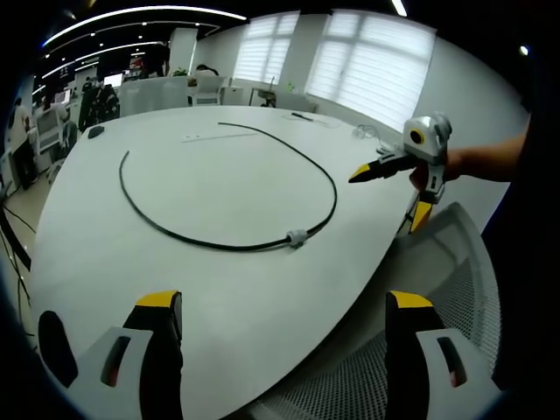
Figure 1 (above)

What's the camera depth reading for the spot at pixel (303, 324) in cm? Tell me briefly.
19 centimetres or so.
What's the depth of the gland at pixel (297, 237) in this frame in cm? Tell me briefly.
About 27 centimetres from the camera.
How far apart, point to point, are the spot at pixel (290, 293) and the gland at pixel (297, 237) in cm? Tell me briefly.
Looks like 9 centimetres.
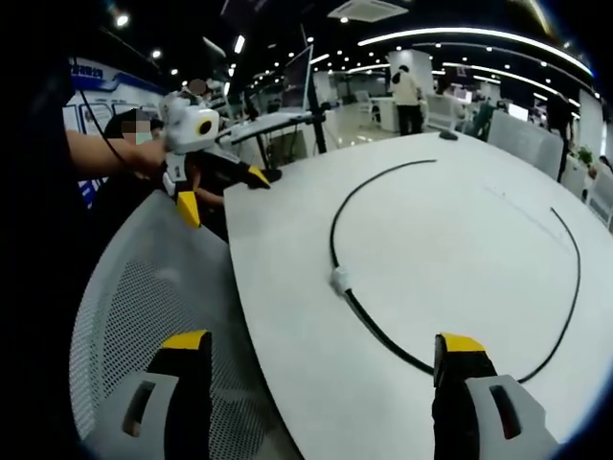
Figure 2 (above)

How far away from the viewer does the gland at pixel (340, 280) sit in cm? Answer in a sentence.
The camera is 24 centimetres from the gland at pixel (340, 280).
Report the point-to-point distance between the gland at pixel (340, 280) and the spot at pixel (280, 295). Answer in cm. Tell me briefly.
Looks like 8 centimetres.
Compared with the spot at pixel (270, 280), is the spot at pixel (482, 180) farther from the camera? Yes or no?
Yes
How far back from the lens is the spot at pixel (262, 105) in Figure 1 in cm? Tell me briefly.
About 305 centimetres.
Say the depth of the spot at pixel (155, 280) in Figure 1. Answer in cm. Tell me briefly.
Close to 17 centimetres.
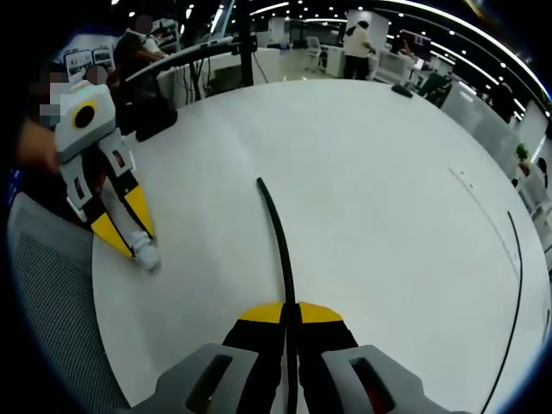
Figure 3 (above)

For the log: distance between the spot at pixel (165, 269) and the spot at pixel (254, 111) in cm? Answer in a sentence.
It comes to 29 centimetres.
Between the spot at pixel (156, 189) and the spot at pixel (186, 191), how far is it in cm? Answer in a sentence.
My estimate is 5 centimetres.
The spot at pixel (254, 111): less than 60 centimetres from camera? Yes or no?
Yes
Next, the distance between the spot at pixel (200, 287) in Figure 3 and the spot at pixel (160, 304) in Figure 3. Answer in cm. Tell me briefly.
About 4 centimetres.
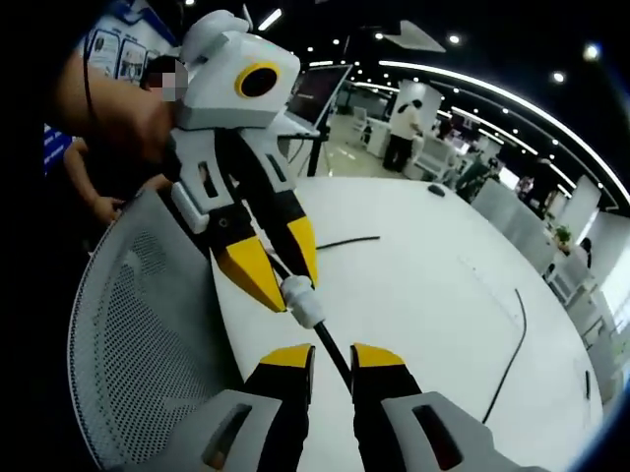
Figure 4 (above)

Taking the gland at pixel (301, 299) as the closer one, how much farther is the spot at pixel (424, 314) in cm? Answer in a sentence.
The spot at pixel (424, 314) is 21 centimetres farther back.
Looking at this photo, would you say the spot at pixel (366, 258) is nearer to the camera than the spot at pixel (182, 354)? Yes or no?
No
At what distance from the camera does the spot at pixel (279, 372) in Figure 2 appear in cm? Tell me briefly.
17 centimetres.
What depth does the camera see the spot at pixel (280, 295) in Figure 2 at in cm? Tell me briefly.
About 25 centimetres.
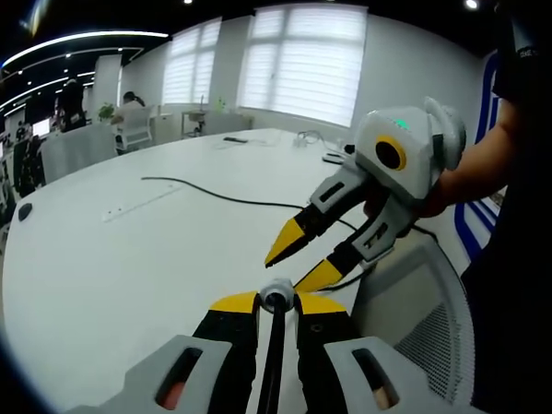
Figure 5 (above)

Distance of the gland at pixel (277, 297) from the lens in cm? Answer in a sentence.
The camera is 11 centimetres from the gland at pixel (277, 297).
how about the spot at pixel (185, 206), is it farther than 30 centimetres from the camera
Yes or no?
Yes
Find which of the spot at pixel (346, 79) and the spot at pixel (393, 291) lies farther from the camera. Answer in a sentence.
The spot at pixel (346, 79) lies farther out.
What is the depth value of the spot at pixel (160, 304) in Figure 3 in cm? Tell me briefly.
12 centimetres or so.
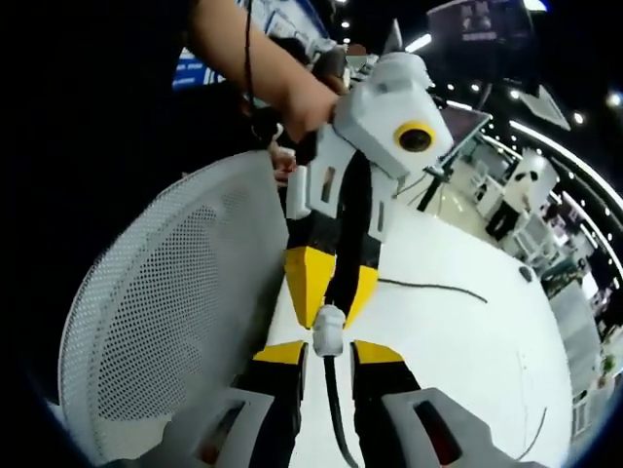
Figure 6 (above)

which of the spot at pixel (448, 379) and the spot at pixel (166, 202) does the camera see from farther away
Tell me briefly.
The spot at pixel (448, 379), I'd say.
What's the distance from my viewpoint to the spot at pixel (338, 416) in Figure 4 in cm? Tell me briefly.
Around 18 centimetres.
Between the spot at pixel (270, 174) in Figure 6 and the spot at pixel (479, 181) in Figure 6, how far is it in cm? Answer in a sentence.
That's roughly 482 centimetres.
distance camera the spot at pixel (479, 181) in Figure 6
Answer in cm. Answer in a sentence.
It's about 334 centimetres away.
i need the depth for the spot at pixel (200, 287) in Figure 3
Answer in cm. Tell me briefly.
13 centimetres, roughly.
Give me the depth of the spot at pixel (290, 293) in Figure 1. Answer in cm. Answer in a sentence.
It's roughly 22 centimetres from the lens.
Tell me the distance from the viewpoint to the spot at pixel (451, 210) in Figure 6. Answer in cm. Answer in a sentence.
Its depth is about 286 centimetres.
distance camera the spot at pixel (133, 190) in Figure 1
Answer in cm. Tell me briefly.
Roughly 27 centimetres from the viewpoint.
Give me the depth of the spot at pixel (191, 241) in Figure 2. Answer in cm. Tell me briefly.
28 centimetres, roughly.
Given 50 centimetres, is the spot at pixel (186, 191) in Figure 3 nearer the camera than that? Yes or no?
Yes
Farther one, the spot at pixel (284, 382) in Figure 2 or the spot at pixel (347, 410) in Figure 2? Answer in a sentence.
The spot at pixel (284, 382) in Figure 2 is further away.
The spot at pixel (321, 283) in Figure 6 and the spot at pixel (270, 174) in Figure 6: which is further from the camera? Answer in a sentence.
I think the spot at pixel (270, 174) in Figure 6.
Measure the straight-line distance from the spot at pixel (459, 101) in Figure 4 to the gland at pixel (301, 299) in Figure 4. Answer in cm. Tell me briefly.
approx 718 centimetres
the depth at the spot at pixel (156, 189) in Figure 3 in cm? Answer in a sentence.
The camera is 19 centimetres from the spot at pixel (156, 189) in Figure 3.
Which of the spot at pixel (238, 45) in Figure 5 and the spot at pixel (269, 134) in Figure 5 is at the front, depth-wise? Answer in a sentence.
That would be the spot at pixel (269, 134) in Figure 5.
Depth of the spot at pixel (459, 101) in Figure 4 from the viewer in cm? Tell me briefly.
415 centimetres.
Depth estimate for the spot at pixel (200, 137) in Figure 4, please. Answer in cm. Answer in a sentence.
That's 10 centimetres.
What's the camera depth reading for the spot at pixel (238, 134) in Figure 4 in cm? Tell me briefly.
Estimated at 13 centimetres.
